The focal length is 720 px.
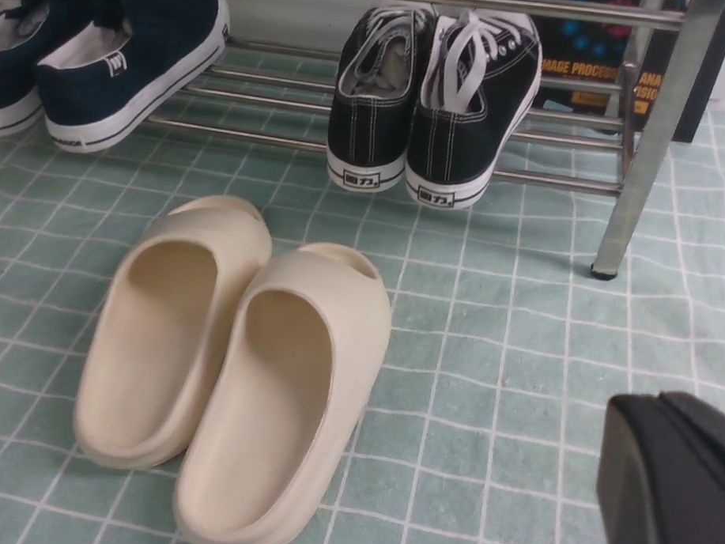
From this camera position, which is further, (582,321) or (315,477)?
(582,321)

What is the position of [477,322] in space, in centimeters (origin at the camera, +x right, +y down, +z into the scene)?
(9.3, 4.1, 58.4)

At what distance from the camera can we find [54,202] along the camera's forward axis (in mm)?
697

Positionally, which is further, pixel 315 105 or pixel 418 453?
pixel 315 105

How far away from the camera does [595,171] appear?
716mm

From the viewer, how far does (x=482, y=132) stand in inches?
21.22

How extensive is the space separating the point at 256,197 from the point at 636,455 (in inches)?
24.17

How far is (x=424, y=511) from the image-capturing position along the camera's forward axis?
474 millimetres

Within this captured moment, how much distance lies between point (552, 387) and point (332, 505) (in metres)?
0.188

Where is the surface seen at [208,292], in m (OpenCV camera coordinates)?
(-0.123, 0.017, 0.570)

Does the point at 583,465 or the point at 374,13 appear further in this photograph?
the point at 374,13

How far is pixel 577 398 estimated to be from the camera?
1.753 ft

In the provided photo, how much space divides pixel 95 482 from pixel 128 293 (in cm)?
14.2

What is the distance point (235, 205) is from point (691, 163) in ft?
1.491

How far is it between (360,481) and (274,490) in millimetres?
61

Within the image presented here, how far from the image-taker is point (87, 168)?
0.730m

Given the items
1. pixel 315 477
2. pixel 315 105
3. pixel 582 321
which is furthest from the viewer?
pixel 315 105

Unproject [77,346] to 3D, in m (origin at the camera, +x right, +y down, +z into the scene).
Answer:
(-0.229, 0.060, 0.575)

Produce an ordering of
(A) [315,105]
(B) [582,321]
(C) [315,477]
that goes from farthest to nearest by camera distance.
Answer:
1. (A) [315,105]
2. (B) [582,321]
3. (C) [315,477]

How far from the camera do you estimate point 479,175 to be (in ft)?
1.834

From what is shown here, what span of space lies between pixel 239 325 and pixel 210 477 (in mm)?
104

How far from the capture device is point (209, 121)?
2.563ft

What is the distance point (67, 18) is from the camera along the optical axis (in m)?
0.686
